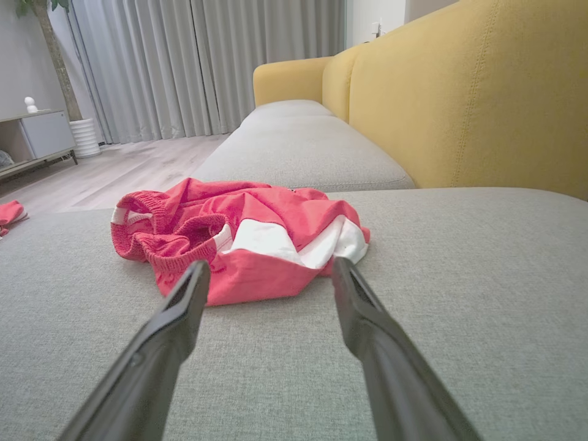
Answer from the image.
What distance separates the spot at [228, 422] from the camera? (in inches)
6.6 inches
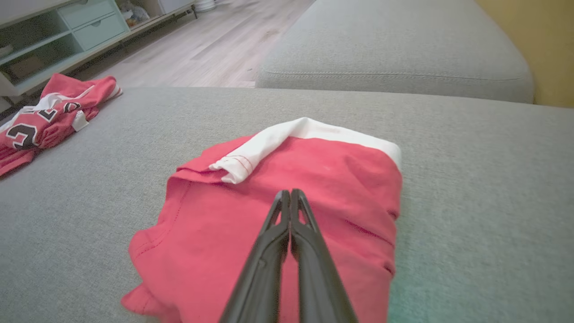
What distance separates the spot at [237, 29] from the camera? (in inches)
78.2 inches
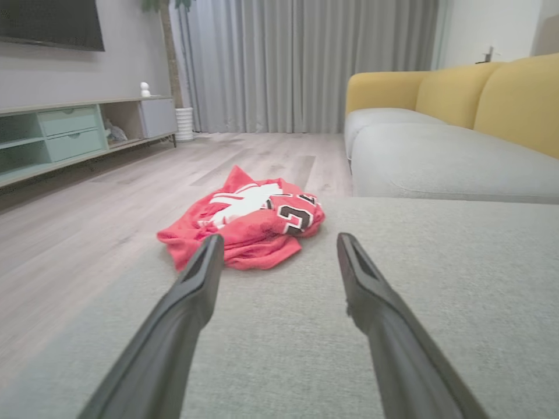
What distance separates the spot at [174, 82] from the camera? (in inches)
125.4 inches
